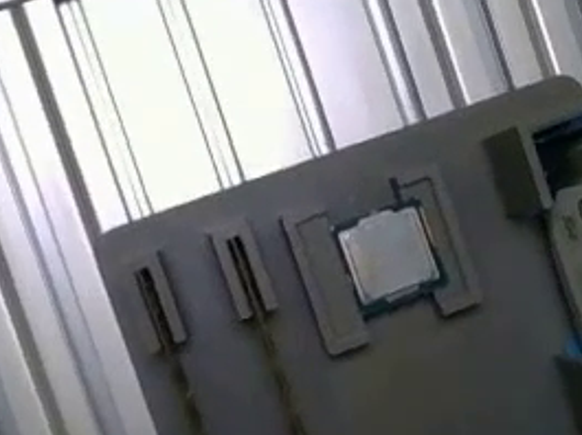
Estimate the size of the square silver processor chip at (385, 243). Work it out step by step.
Real span ≈ 3.5 cm
Opposite edges: (374, 213), (405, 298)
Span in the image = √((405 - 374)² + (298 - 213)²) = 90 px
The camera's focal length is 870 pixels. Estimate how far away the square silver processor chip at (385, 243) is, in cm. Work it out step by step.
Depth = focal length · real span / span in the image = 870 · 3.5 / 90 = 33.8 cm
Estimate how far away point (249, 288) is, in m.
0.323
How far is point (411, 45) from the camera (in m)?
0.349
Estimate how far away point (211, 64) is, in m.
0.346
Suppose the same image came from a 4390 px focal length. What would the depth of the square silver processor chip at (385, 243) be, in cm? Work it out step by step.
Depth = focal length · real span / span in the image = 4390 · 3.5 / 90 = 170.7 cm
